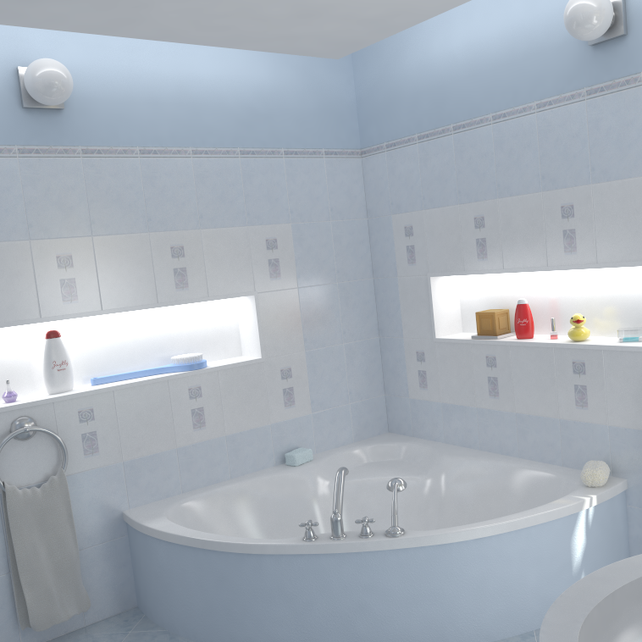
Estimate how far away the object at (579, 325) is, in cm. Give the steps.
Opposite edges: (579, 313), (579, 341)
Physical size ≈ 12.4 cm
Apparent size = 341 - 313 = 28 px
Focal length ≈ 750 px
Distance from the camera = focal length × physical size / apparent size = 750 × 12.4 / 28 = 332.1 cm
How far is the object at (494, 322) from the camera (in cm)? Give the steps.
Opposite edges: (472, 336), (511, 336)
Physical size ≈ 19.3 cm
Apparent size = 511 - 472 = 39 px
Distance from the camera = focal length × physical size / apparent size = 750 × 19.3 / 39 = 371.2 cm
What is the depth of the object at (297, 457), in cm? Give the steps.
Opposite edges: (285, 461), (312, 451)
Physical size ≈ 15.0 cm
Apparent size = √((312 - 285)² + (461 - 451)²) = 29 px
Distance from the camera = focal length × physical size / apparent size = 750 × 15.0 / 29 = 387.9 cm
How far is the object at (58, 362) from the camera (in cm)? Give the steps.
Opposite edges: (52, 330), (60, 392)
Physical size ≈ 27.4 cm
Apparent size = √((60 - 52)² + (392 - 330)²) = 63 px
Distance from the camera = focal length × physical size / apparent size = 750 × 27.4 / 63 = 326.2 cm
